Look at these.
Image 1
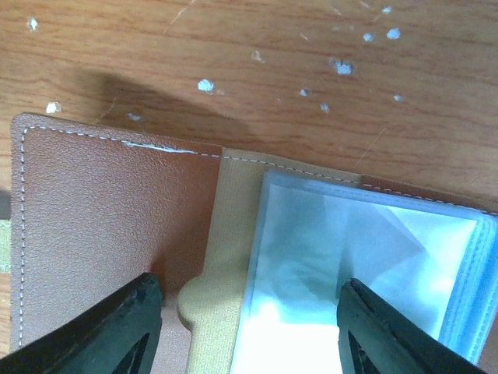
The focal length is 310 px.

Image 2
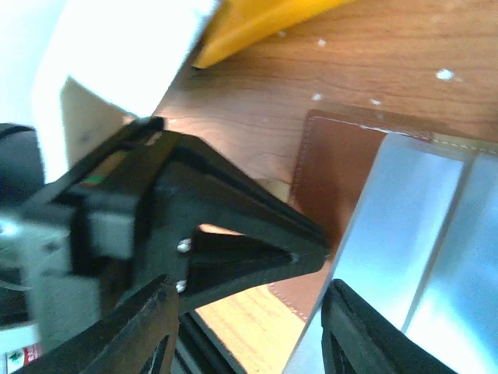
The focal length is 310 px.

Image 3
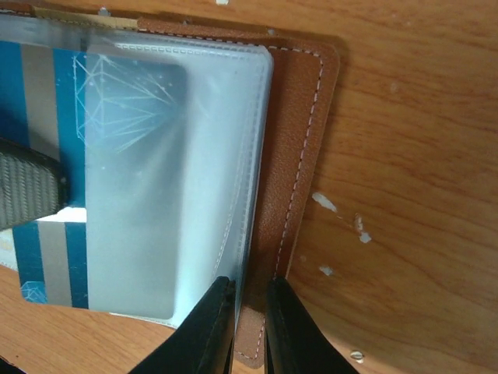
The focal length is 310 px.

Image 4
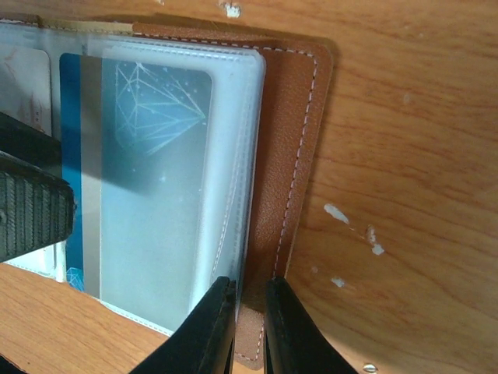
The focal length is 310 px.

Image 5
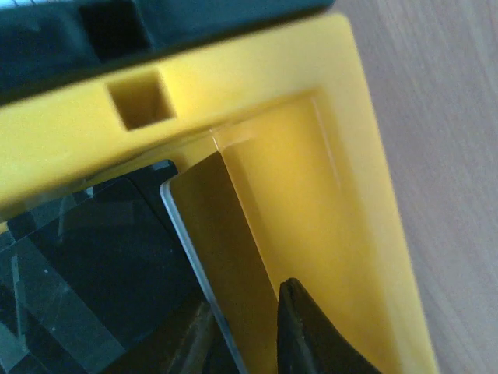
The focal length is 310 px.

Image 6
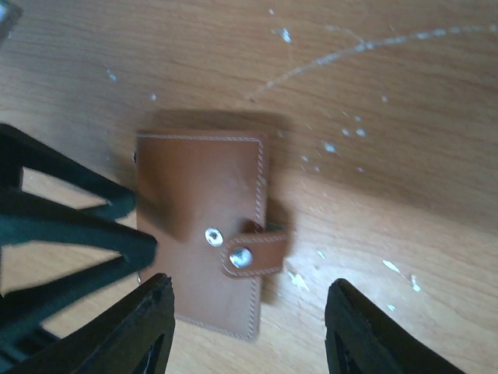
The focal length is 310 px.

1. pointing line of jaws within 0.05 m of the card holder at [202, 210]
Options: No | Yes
Yes
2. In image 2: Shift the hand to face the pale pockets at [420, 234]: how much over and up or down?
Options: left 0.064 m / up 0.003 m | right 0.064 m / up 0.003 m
right 0.064 m / up 0.003 m
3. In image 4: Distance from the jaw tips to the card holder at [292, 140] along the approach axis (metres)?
0.009 m
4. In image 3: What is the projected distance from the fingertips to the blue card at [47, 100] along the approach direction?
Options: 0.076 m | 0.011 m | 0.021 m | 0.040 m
0.021 m
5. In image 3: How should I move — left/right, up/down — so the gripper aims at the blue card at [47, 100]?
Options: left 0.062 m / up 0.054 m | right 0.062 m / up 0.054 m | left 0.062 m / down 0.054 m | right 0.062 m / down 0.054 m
left 0.062 m / up 0.054 m
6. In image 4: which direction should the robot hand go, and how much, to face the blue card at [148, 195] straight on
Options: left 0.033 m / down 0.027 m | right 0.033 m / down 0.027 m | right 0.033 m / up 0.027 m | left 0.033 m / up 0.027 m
left 0.033 m / up 0.027 m
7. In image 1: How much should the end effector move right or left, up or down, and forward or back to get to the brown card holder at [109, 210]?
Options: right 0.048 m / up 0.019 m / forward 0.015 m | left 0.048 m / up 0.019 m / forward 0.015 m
left 0.048 m / up 0.019 m / forward 0.015 m
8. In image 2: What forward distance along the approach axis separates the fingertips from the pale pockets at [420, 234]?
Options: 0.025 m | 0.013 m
0.025 m
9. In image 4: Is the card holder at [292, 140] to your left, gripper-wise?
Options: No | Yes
No
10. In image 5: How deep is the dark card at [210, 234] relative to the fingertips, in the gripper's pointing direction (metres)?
0.007 m
